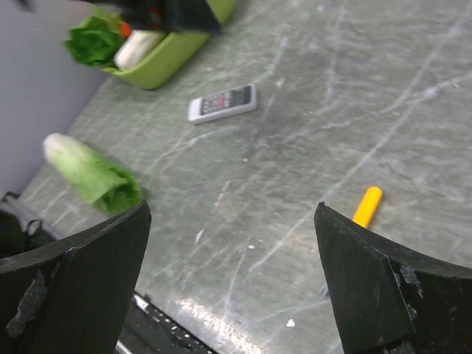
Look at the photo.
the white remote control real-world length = 13.5 cm
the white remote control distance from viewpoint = 51.5 cm
